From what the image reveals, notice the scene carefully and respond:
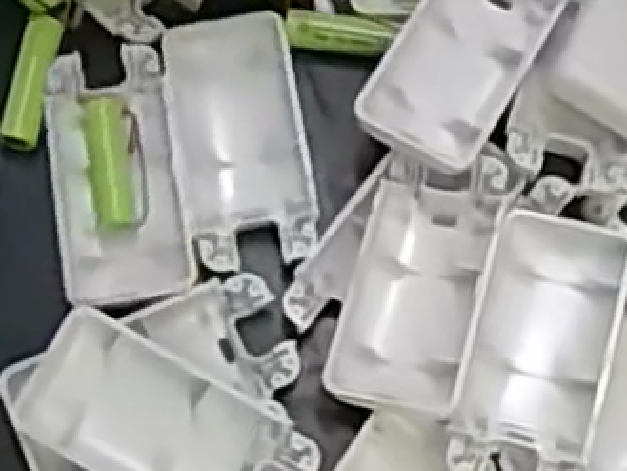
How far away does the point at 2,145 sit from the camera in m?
0.463

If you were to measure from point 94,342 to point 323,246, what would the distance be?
0.084 m

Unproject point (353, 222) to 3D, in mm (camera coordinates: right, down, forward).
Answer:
(14, -5, 446)

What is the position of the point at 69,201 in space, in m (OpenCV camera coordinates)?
(-0.087, -0.012, 0.449)

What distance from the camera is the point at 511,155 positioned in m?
0.443

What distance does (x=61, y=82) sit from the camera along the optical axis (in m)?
0.456

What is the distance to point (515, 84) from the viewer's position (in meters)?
0.447

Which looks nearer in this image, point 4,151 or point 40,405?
point 40,405

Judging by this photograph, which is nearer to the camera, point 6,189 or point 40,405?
point 40,405

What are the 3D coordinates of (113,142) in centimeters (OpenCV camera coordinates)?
(-7.1, -3.3, 44.9)

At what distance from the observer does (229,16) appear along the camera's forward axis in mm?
465

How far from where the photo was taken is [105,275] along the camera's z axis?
1.440 feet

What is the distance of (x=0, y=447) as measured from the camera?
0.428m

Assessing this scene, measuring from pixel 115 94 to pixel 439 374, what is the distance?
15.4 cm

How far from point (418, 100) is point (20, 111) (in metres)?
0.143

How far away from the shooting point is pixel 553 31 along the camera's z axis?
472 millimetres

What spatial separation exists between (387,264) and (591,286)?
0.228 ft

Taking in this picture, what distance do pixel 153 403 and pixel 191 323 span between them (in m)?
0.036

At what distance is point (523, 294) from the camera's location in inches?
17.16

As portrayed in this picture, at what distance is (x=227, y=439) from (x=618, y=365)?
14.0cm
